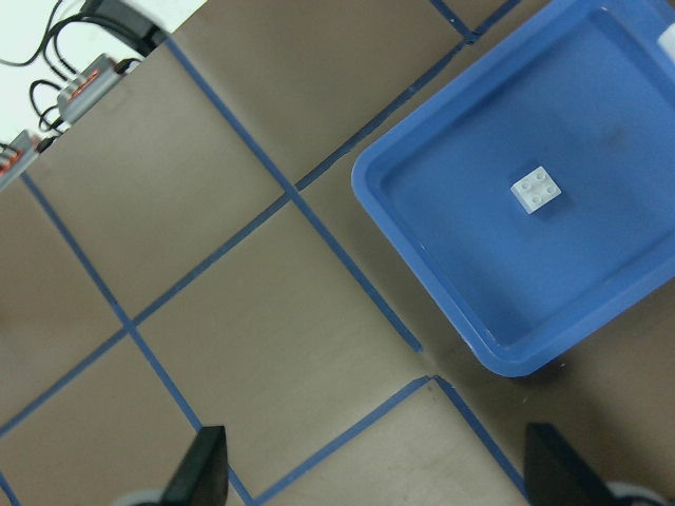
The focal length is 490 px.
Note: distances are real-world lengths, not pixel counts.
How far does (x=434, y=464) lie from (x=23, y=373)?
47.3cm

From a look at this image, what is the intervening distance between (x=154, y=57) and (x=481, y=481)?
0.558 m

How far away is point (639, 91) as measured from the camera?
465 mm

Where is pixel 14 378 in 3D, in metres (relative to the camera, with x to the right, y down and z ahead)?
(-0.386, 0.148, 0.571)

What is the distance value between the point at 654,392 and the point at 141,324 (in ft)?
1.712

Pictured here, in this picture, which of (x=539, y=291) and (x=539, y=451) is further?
(x=539, y=291)

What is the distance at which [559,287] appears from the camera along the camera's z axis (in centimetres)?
47.6

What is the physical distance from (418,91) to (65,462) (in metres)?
0.566

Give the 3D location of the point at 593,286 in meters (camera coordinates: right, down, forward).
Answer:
(0.236, 0.033, 0.470)

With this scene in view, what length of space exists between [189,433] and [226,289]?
16.4 cm

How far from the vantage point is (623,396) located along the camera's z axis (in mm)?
459

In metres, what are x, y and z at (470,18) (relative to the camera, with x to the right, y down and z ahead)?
(0.124, -0.231, 0.488)

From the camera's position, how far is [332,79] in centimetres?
50.8

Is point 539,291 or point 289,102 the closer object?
point 539,291

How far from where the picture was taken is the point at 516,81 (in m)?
0.480

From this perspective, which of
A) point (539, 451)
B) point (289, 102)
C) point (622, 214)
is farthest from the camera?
point (289, 102)

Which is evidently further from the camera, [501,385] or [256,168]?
[256,168]

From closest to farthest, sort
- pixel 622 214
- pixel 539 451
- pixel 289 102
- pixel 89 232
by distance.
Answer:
pixel 539 451 → pixel 622 214 → pixel 289 102 → pixel 89 232

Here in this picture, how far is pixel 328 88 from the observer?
20.04 inches

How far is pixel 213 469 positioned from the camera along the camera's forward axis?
0.403 ft

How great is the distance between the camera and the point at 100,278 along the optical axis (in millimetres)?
553

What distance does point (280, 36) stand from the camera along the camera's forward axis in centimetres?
51.5

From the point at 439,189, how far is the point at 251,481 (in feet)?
1.199
